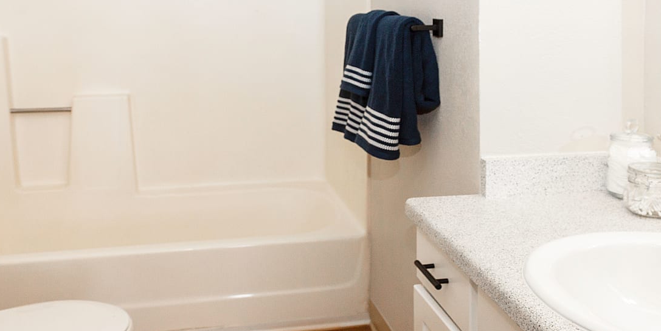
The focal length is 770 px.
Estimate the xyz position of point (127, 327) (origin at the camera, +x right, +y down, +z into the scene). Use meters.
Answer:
(-0.53, 0.42, 2.00)

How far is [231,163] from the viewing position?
3585 mm

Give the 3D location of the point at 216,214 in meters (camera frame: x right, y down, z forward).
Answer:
(-0.51, 0.22, 3.48)

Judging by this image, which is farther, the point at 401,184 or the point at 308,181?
the point at 308,181

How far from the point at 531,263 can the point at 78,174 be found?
2619 mm

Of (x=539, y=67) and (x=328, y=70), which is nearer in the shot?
(x=539, y=67)

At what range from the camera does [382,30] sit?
6.62 feet

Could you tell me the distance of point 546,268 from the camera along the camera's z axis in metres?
1.13

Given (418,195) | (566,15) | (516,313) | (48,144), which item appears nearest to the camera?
(516,313)

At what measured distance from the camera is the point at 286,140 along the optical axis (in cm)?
362

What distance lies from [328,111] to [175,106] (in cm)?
69

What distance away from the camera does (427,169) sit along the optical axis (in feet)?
6.86

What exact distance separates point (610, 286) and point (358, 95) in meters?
1.13

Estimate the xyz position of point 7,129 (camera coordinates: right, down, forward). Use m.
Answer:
(-1.37, -0.15, 3.31)

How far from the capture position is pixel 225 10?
11.4 feet

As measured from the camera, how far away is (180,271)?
277cm

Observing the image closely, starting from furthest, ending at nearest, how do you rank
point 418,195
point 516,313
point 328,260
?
point 328,260 → point 418,195 → point 516,313

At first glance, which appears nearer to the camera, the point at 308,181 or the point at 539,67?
the point at 539,67

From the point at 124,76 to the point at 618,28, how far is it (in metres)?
2.31

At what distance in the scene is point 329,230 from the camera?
116 inches

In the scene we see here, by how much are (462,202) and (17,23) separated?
2.42m

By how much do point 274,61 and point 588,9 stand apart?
2.06 metres

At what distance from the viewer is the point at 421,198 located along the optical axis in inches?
63.5
